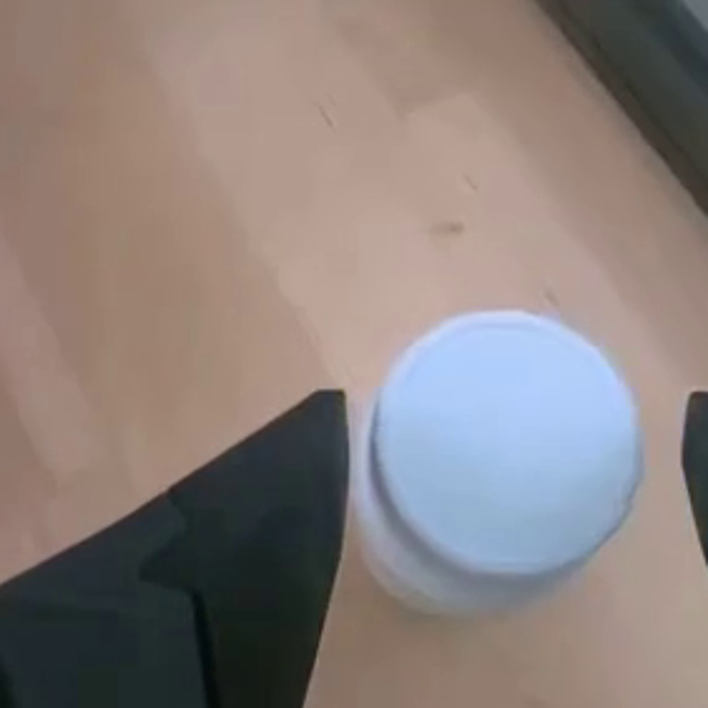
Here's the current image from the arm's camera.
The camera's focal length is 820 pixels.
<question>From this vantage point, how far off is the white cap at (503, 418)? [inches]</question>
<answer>The depth is 4.1 in.</answer>
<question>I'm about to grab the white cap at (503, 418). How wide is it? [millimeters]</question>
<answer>I'd put it at 34 mm.</answer>
